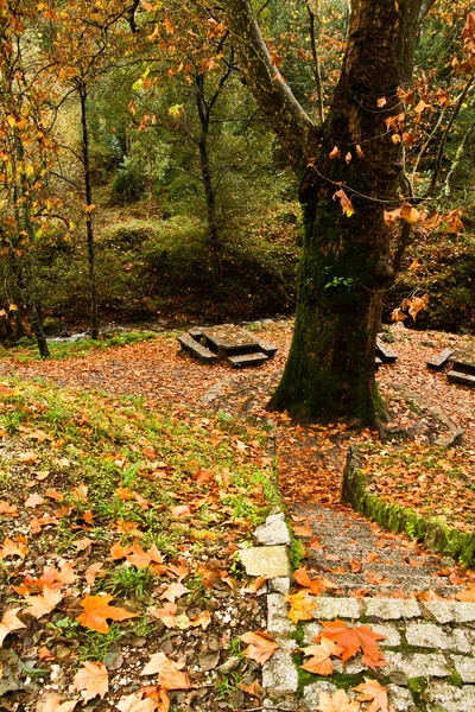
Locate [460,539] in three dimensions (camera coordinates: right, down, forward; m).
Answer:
(1.66, 1.37, 3.62)

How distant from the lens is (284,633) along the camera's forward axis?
217 centimetres

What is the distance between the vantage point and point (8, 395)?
415cm

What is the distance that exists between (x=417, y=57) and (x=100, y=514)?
2304 cm

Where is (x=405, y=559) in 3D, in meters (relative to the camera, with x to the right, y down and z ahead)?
(1.26, 1.53, 3.63)

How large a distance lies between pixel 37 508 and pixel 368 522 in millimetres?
3174

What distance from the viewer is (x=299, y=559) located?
9.77ft

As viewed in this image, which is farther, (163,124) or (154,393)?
(163,124)

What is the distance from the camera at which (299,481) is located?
20.3 ft

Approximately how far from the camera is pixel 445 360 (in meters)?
11.0

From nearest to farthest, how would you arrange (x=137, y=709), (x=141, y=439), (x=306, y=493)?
1. (x=137, y=709)
2. (x=141, y=439)
3. (x=306, y=493)

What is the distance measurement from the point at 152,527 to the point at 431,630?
1.60 meters

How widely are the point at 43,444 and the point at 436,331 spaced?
13.4 m

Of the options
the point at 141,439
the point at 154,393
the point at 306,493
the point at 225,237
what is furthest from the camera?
the point at 225,237

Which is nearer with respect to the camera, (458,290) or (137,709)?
(137,709)

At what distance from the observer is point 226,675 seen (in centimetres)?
203

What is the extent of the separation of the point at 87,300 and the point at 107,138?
11.7 m

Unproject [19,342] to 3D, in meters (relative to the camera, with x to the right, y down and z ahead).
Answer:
(-6.49, -0.41, 14.45)

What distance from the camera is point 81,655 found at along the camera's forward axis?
6.79ft

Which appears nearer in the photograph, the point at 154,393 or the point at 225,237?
the point at 154,393

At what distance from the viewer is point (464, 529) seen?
3725mm

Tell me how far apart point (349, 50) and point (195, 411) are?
16.7 feet

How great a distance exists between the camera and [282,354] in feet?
36.7
